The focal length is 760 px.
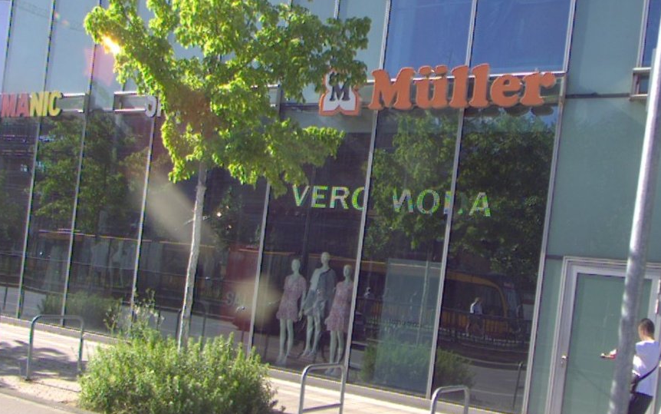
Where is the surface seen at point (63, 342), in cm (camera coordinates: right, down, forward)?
(-527, 256, 1478)

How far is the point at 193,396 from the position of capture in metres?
8.38

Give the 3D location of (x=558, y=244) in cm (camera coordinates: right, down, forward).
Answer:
(321, 51, 1062)

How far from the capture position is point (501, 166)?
1483 centimetres

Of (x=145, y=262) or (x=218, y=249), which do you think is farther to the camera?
(x=218, y=249)

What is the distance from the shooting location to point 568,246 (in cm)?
1053

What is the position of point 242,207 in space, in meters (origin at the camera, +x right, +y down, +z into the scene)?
(-4.69, 0.08, 40.94)

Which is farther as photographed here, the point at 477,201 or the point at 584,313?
the point at 477,201

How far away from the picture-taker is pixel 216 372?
8.90 m

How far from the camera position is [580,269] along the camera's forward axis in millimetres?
10350

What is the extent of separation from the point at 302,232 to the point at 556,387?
612cm

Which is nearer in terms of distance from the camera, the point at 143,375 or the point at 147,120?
the point at 143,375

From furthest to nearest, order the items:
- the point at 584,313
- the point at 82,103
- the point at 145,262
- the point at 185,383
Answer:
1. the point at 82,103
2. the point at 145,262
3. the point at 584,313
4. the point at 185,383

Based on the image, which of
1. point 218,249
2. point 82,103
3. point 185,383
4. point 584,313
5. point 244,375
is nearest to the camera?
point 185,383

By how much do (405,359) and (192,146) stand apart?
22.8 ft

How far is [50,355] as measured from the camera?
1293 centimetres

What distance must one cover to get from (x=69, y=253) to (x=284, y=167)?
8.95 meters

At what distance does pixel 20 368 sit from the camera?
36.2 ft

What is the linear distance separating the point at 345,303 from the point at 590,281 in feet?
13.6

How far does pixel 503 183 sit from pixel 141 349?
862cm

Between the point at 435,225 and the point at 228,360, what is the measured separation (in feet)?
21.4

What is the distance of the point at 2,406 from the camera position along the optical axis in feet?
27.5

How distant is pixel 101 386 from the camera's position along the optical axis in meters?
8.75
